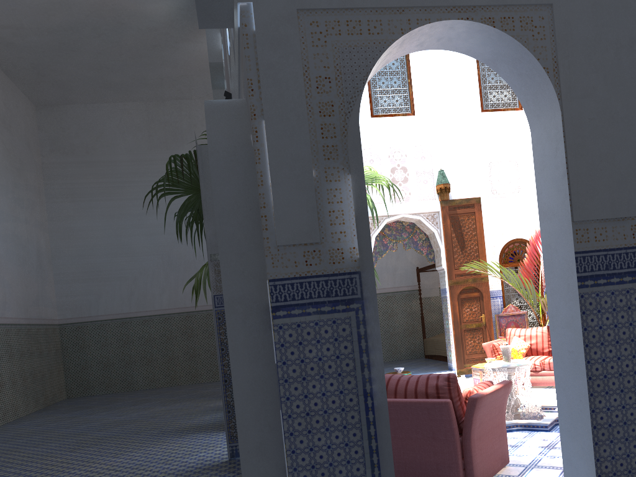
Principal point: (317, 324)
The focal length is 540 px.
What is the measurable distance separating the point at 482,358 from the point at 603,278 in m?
5.99

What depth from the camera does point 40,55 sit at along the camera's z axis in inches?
312

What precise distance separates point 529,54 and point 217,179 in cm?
106

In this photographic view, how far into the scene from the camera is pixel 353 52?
5.88 ft

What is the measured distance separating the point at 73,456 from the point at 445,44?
4341 millimetres

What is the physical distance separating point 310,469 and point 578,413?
89 centimetres

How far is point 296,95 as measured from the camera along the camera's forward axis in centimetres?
176

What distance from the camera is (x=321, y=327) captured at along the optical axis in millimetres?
1776

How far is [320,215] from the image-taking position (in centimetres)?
178

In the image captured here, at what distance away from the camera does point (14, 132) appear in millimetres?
8504

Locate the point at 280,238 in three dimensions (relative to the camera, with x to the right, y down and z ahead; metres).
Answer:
(-0.12, -0.28, 1.75)

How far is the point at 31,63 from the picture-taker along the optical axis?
813cm

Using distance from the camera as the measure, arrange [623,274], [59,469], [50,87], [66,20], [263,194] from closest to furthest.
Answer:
[263,194] → [623,274] → [59,469] → [66,20] → [50,87]

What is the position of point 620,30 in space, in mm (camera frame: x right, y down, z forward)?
(1068, -1041, 1924)

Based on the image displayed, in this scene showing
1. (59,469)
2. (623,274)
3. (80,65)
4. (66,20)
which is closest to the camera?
(623,274)

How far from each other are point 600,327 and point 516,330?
5151 millimetres

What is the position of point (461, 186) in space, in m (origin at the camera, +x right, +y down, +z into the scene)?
(2.06, -1.97, 7.79)

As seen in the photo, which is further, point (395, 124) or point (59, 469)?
point (395, 124)

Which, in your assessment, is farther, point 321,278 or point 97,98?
point 97,98

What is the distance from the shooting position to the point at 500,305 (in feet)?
25.8

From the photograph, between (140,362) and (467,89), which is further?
(140,362)

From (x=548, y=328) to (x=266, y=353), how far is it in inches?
223

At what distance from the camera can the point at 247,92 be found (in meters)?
1.81
